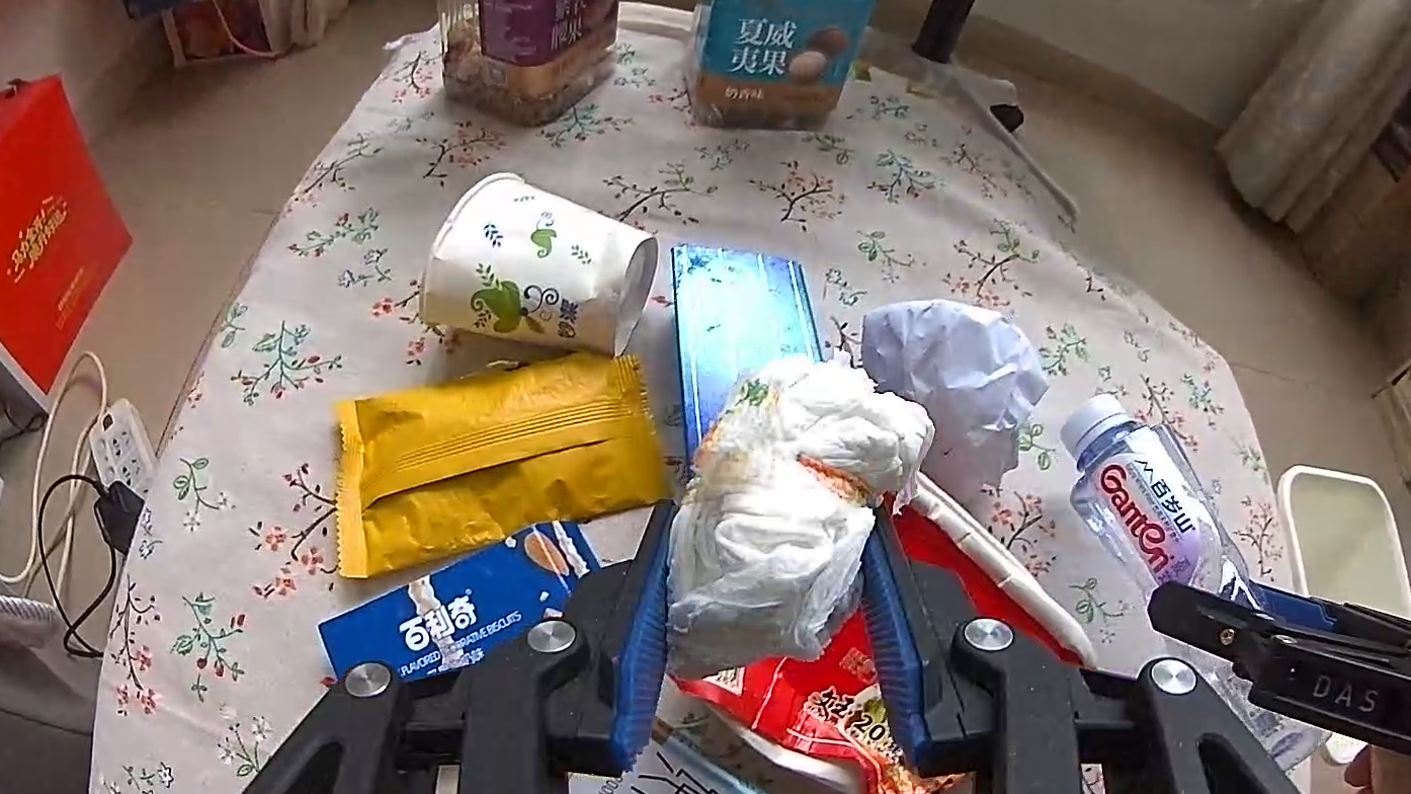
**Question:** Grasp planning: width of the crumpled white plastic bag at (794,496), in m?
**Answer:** Roughly 0.035 m.

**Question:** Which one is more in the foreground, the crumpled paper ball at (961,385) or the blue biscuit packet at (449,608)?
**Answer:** The blue biscuit packet is the nearer one.

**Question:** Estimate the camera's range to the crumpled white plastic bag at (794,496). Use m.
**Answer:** About 0.107 m from the camera.

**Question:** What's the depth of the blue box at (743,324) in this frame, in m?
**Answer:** Roughly 0.242 m from the viewpoint.

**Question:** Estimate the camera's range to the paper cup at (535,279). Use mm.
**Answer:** Around 224 mm.

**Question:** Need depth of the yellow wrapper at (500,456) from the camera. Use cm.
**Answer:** 20.9 cm or so.

